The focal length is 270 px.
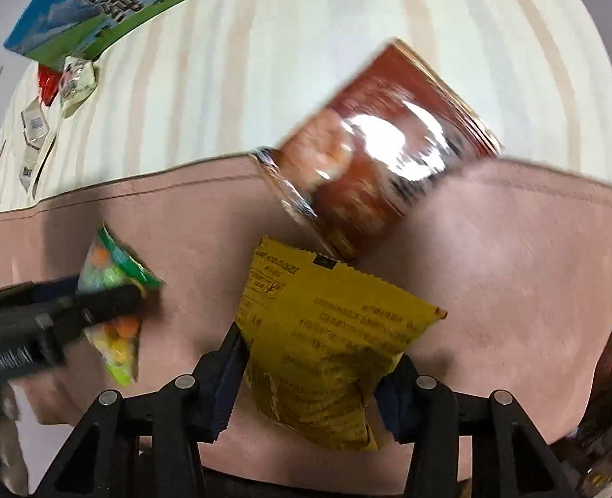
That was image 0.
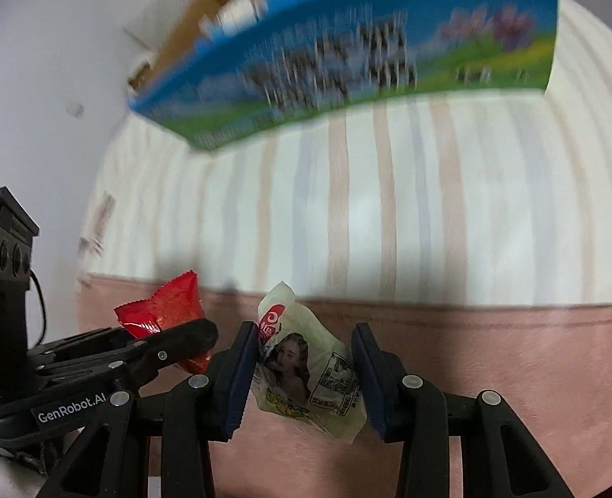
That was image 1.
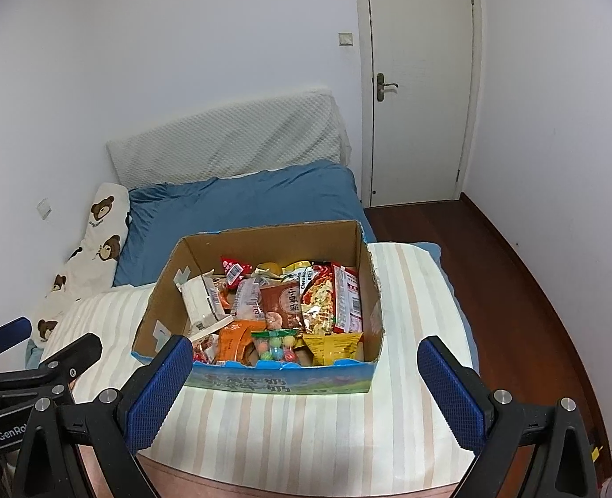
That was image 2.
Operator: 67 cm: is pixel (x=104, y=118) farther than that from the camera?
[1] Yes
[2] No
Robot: 1
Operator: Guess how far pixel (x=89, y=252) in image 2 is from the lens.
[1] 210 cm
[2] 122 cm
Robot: 2
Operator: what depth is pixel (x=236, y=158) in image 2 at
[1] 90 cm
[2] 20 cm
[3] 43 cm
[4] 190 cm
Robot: 4
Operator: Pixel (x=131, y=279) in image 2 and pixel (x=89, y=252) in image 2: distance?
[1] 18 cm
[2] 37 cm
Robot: 2
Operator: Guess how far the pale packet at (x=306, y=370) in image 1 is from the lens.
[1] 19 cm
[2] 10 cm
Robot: 2
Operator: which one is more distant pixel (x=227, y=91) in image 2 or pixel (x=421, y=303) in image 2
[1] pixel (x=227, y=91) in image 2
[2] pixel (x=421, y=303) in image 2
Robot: 1
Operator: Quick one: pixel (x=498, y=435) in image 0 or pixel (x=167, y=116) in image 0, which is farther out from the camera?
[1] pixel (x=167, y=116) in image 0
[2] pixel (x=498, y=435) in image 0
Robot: 1
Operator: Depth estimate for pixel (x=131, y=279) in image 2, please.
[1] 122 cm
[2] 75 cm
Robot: 1
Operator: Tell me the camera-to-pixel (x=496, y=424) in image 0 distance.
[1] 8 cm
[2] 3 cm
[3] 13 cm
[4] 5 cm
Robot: 4
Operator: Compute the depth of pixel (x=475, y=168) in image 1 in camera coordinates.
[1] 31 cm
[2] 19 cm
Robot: 2
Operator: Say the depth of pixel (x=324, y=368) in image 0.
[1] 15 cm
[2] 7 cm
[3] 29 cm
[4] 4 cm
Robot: 2
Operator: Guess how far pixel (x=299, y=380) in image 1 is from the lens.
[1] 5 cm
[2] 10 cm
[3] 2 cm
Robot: 2
